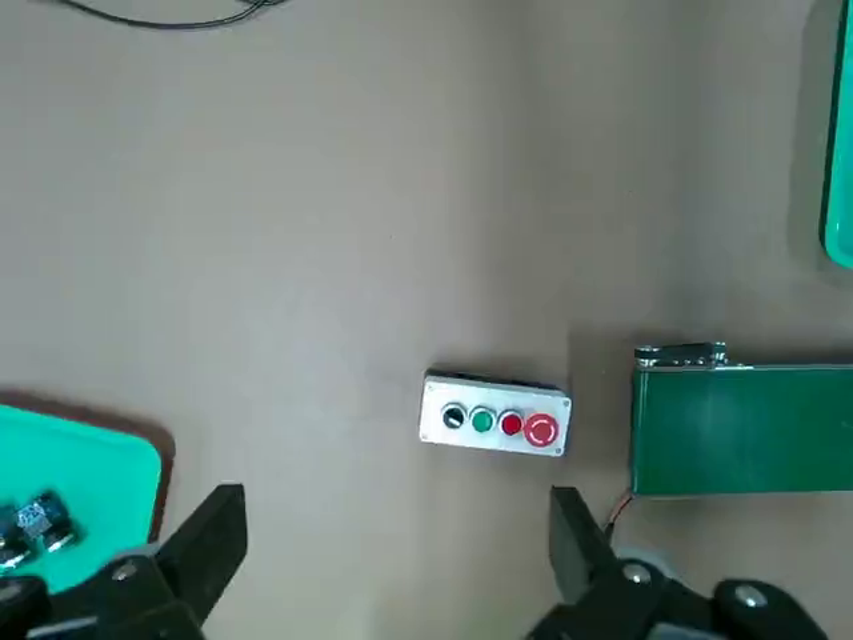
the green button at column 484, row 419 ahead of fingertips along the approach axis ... 420 mm.
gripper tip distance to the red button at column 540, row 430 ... 447 mm.
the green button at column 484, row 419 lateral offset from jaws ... 64 mm right.
